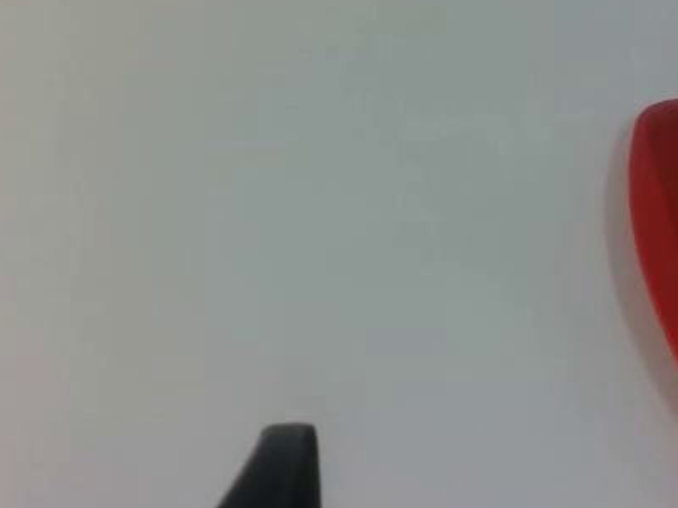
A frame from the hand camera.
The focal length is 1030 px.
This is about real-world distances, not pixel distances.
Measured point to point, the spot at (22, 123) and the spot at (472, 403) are 336mm apart.
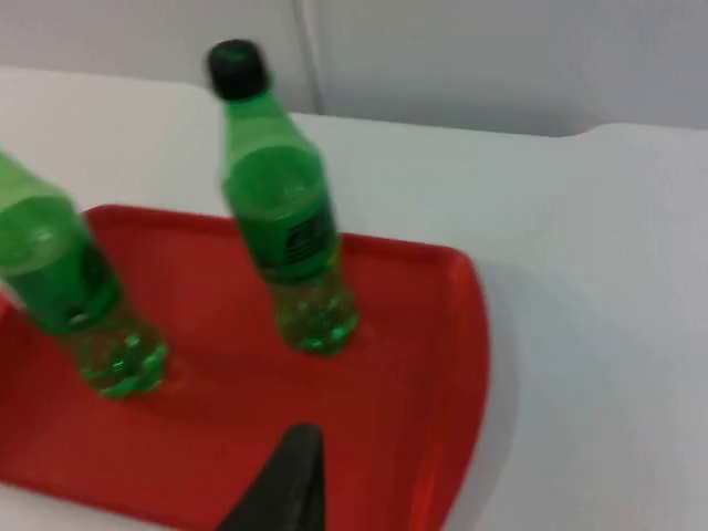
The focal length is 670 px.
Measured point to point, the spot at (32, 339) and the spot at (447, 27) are 431mm apart.
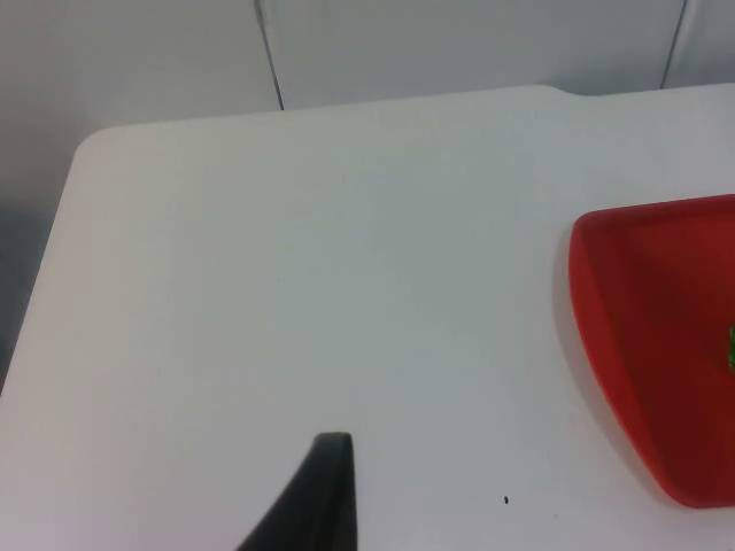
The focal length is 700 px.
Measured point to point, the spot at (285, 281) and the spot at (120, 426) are 172mm apart.
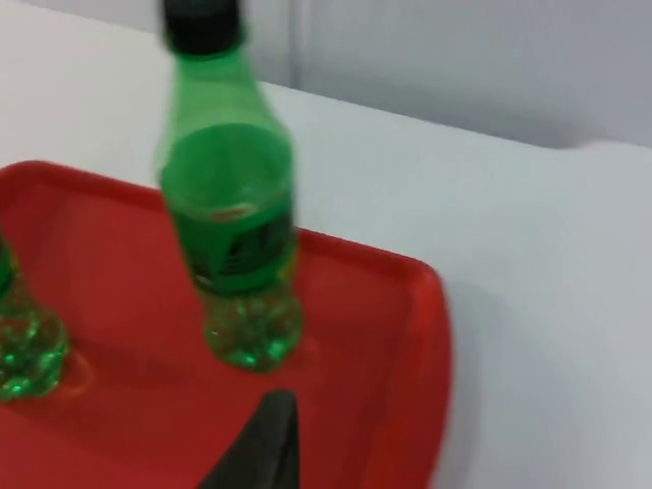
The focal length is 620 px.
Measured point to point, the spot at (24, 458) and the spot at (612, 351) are 364mm apart.
